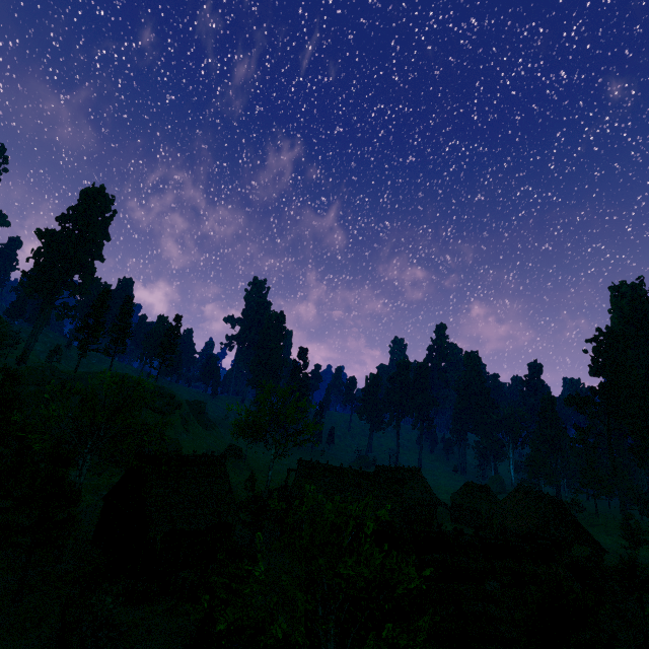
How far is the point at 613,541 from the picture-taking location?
174 ft

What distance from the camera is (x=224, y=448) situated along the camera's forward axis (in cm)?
7106

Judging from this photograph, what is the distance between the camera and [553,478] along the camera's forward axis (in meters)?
72.6

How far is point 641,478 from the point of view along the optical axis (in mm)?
72250

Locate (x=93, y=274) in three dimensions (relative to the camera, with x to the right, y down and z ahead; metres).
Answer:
(-54.25, -11.80, 76.31)

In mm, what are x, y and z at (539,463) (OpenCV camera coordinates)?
(48850, 31609, 73562)

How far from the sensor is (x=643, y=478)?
7188 cm

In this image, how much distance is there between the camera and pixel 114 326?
68.9 meters

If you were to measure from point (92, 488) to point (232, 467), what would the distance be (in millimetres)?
25039

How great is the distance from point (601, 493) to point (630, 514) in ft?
72.9

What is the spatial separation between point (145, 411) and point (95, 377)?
35.3ft

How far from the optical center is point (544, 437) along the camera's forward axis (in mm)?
78250

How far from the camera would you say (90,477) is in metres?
42.0

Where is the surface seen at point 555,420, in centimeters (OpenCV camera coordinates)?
(5656, 2350, 7956)

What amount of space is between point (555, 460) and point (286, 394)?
235ft

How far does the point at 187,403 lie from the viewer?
7581 centimetres
